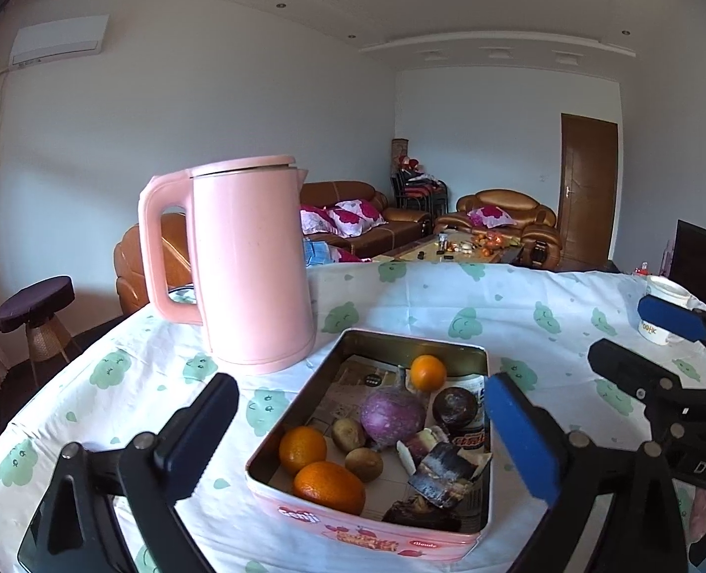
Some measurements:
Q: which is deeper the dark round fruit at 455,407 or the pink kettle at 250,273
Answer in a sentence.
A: Of the two, the dark round fruit at 455,407 and the pink kettle at 250,273, the farther is the pink kettle.
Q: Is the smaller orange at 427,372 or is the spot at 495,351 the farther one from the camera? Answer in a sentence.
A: Between the smaller orange at 427,372 and the spot at 495,351, the more distant from the lens is the spot at 495,351.
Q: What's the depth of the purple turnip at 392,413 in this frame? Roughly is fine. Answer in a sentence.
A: From the viewpoint of this photo, the purple turnip at 392,413 is 21 cm away.
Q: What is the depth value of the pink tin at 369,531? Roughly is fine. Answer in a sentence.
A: The camera sees the pink tin at 369,531 at a depth of 13 cm.
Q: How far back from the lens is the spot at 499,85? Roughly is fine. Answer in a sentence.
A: The picture puts the spot at 499,85 at a depth of 328 cm.
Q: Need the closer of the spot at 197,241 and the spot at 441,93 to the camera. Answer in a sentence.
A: Comparing the spot at 197,241 with the spot at 441,93, the nearer to the camera is the spot at 197,241.
